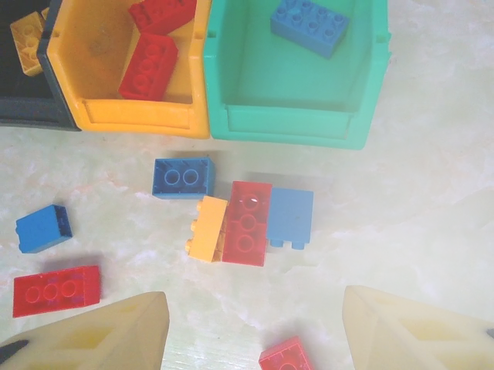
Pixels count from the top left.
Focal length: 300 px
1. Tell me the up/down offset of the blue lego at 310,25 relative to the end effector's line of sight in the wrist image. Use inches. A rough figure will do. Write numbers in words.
four inches up
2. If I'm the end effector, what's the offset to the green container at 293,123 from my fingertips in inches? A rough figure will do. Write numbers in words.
one inch right, one inch up, six inches forward
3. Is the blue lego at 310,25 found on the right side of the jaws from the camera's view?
yes
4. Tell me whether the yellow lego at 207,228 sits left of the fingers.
yes
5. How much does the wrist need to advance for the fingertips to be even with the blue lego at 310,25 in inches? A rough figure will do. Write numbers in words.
nine inches
